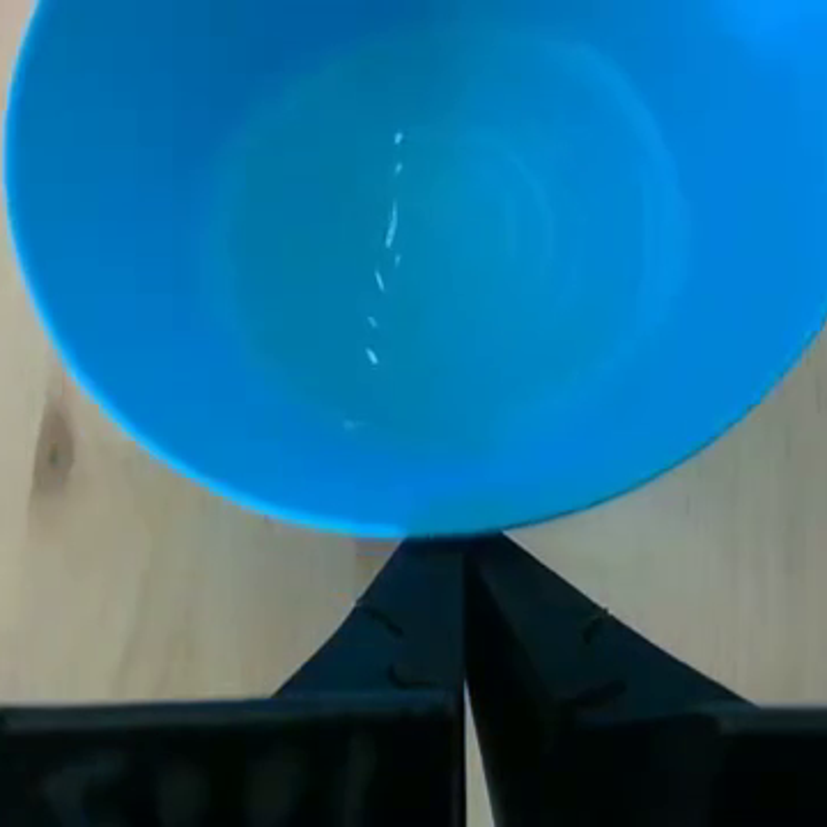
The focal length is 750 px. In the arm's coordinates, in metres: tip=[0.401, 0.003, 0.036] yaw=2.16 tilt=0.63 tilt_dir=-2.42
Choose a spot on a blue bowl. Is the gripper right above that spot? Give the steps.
Blue bowl: at (442, 240)
Spot straight below the gripper: (470, 565)
Error right in the picture ≈ -0.004 m
Error up in the picture ≈ 0.061 m
Picture right, in the arm's axes = (cos(yaw), sin(yaw)) = (cos(2.16), sin(2.16)) = (-0.556, 0.831)
Picture up, in the arm's axes = (-sin(yaw), cos(yaw)) = (-0.831, -0.556)
Move = error right · picture right + error up · picture up = -0.004 · (-0.556, 0.831) + 0.061 · (-0.831, -0.556) = (-0.048, -0.037) m
Goal = tip + move = (0.401, 0.003) + (-0.048, -0.037) = (0.353, -0.034) m
Length of the move = √((-0.048)² + (-0.037)²) = 0.061 m
Lined up (within 0.02 m)? 0.061 ≥ 0.02, so no
